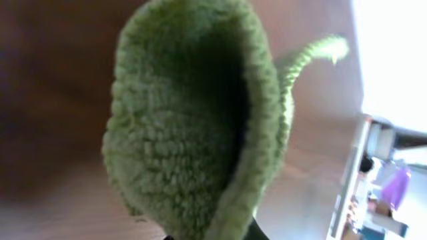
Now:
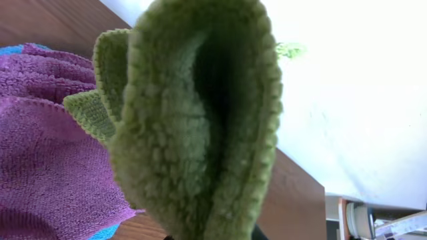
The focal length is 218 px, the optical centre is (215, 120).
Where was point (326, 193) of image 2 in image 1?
[357, 109]
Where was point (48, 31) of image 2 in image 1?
out of view
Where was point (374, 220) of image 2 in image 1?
[394, 146]
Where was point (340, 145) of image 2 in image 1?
out of view
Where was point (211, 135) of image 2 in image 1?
moved
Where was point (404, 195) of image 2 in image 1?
out of view
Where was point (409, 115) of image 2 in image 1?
out of view
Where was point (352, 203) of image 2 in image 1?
[379, 125]
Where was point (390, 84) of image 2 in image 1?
out of view
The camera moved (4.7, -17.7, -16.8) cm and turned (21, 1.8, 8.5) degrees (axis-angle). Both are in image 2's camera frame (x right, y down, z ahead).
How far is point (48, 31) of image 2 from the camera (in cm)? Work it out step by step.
Same point in image 1: out of view, so can't triangulate
Depth by eye ≈ 23.2 cm
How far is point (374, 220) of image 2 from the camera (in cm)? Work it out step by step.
Same point in image 1: (394, 146)
Lens distortion: small
Without the rotation = (394, 146) rotated by (-21, -1.8, -8.5) degrees = (407, 203)
Parallax in x = 407 - 374 = 33 px
Pixels from centre = 407 - 215 = 192 px
Depth = (focal length * move right - pixels from centre * move ahead) / parallax = (218 * 4.7 - 192 * (-16.8)) / 33 = (1024.6 - (-3225.6)) / 33 = 4250.2 / 33 = 128.8 cm
